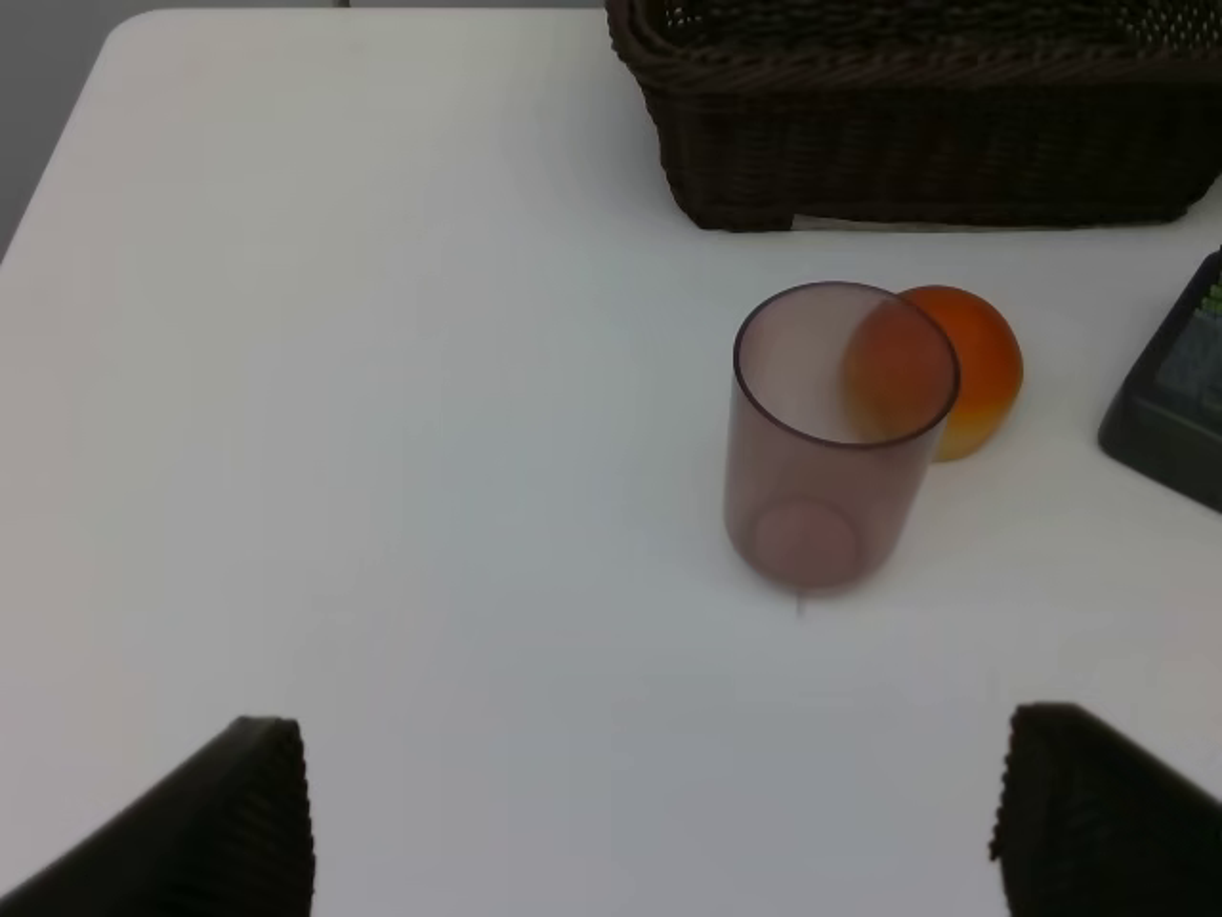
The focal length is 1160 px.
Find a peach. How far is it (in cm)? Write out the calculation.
Pixel: (976, 365)
Edge pixels: (953, 287), (987, 438)
Apparent size = sqrt((987 - 953)^2 + (438 - 287)^2) = 155 px
Physical size: about 6.0 cm
Depth = focal length * physical size / apparent size = 1160 * 6.0 / 155 = 44.9 cm
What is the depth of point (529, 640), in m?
0.419
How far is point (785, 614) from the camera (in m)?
0.424
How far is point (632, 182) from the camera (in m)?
0.557
